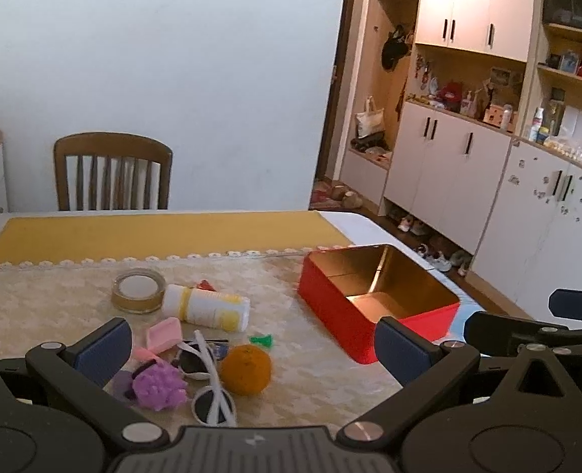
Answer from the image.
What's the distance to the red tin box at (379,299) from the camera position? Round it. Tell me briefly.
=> Somewhere near 0.6 meters.
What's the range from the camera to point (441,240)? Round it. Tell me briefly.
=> About 2.6 meters from the camera.
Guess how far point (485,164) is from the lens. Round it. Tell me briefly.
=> 2.1 meters from the camera.
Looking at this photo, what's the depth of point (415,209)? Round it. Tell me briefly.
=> Depth: 2.7 meters.
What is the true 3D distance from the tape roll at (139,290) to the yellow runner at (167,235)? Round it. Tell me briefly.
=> Roughly 0.2 meters.
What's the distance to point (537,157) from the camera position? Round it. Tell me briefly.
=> Roughly 1.8 meters.
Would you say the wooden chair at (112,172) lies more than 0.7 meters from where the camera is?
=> yes
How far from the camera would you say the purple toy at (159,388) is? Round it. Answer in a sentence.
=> The purple toy at (159,388) sits about 0.3 meters away.
